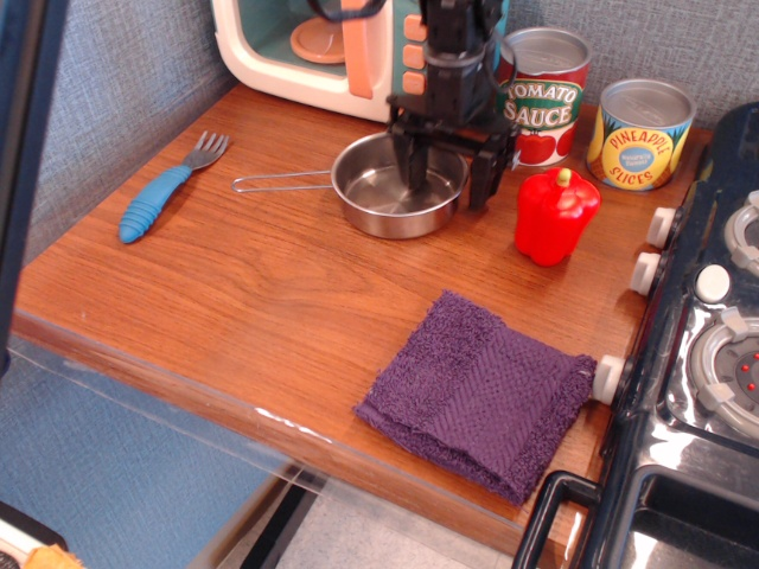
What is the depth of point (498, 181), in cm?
51.6
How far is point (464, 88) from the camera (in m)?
0.460
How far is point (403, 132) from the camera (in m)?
0.505
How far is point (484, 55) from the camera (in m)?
0.459
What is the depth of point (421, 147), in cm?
52.9
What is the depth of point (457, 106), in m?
0.470
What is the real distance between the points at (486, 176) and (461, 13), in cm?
10.8
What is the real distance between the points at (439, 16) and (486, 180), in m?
0.113
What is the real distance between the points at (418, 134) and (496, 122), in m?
0.061
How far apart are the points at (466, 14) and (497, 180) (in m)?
0.127
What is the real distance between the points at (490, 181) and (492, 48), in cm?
8.8
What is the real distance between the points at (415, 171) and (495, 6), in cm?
13.3
